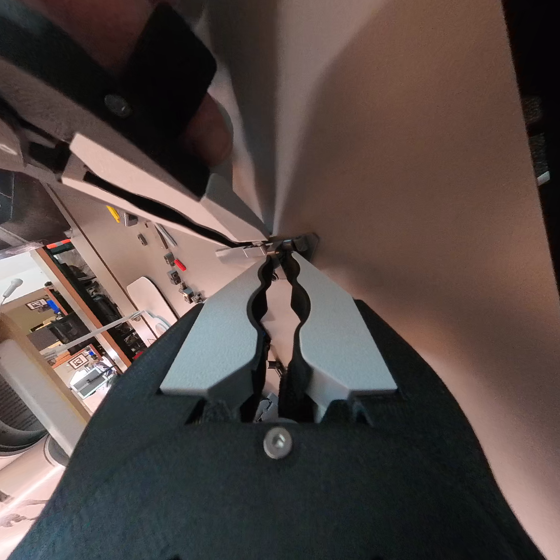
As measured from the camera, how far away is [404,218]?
10.4 cm

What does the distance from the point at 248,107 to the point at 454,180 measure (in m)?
0.103

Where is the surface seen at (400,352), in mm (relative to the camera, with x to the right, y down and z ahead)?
(37, 23, 73)

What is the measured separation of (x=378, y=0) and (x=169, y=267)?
0.280 metres

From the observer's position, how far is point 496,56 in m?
0.068

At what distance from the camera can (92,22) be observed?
0.066 meters

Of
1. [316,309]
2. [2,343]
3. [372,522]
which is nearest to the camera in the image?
[372,522]

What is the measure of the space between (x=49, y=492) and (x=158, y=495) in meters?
0.420

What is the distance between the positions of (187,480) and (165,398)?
22 mm

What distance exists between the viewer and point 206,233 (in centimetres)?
13.8

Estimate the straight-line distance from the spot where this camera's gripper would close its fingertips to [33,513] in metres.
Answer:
0.457

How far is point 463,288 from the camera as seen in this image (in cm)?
10.3

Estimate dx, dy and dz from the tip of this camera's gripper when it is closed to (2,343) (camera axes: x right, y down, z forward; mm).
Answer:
(-331, 91, 129)

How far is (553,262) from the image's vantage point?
0.082 m

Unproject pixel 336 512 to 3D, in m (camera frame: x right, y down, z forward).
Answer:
(0.010, 0.040, 0.040)

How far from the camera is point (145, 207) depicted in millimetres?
120

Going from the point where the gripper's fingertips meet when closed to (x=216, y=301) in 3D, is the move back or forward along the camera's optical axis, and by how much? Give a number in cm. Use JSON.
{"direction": "back", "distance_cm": 5.7}

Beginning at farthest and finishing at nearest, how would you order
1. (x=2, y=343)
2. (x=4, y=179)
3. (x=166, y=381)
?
(x=4, y=179)
(x=2, y=343)
(x=166, y=381)

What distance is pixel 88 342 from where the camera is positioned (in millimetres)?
2910

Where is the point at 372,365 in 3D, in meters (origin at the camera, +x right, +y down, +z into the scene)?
(0.027, 0.025, 0.069)

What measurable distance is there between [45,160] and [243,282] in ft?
0.306

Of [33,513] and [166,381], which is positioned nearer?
[166,381]

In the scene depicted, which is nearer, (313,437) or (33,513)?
(313,437)

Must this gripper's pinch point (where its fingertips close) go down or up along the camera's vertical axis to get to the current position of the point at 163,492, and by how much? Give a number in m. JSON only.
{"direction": "down", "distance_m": 0.054}

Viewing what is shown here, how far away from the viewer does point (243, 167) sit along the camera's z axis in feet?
0.471

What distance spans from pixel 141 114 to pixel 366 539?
0.361 feet
